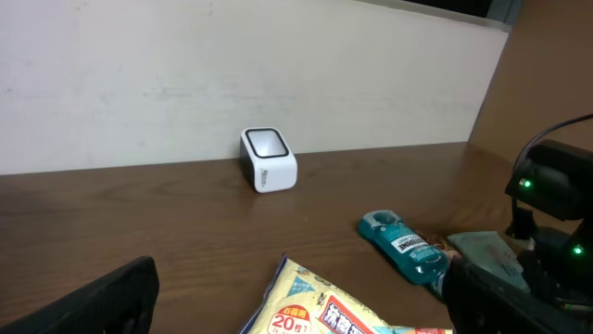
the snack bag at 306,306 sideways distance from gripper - 0.8 cm right
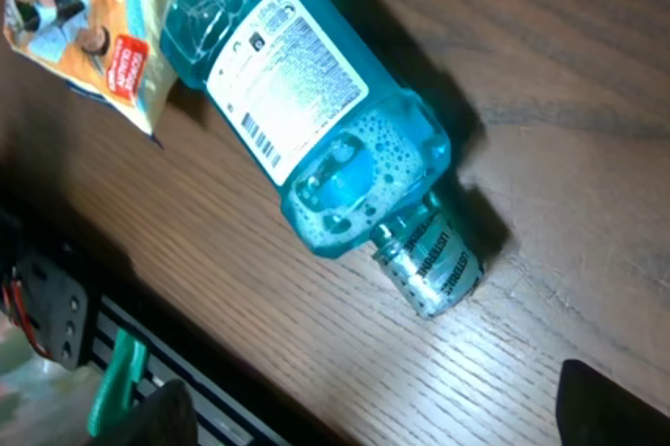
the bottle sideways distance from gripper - 0.7 cm left
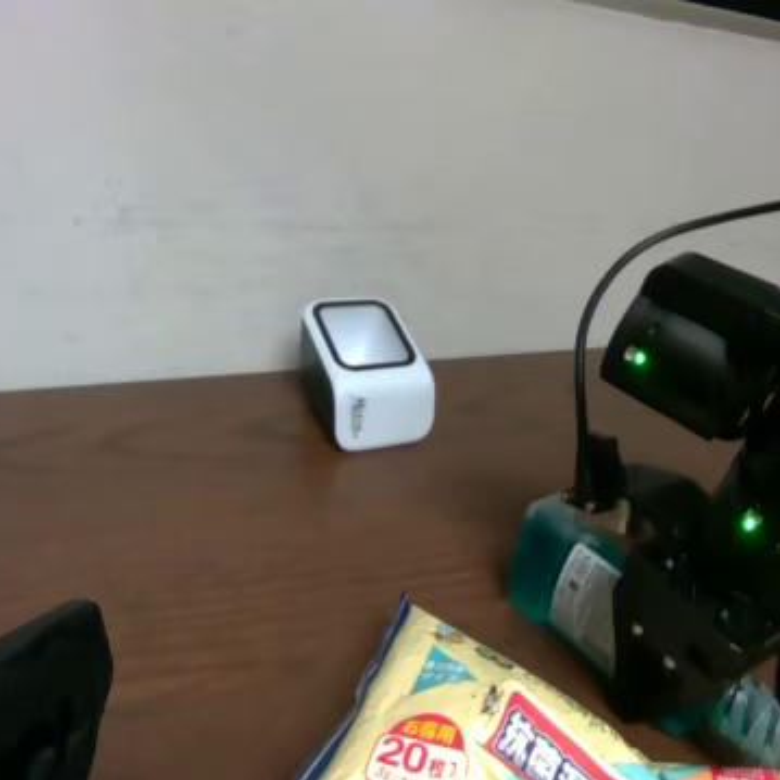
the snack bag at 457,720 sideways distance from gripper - 0.8 cm right
